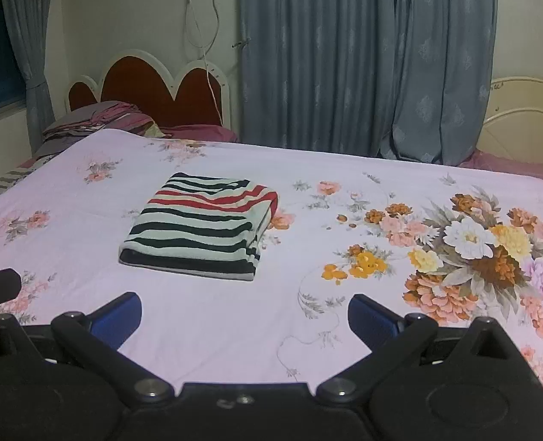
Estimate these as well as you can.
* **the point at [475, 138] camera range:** 1.59 meters
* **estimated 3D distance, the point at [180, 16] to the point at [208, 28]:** 0.23 meters
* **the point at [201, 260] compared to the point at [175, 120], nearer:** The point at [201, 260]
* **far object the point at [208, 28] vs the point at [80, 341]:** The point at [208, 28]
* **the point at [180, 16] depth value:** 1.70 meters
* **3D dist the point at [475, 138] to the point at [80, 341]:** 2.07 meters
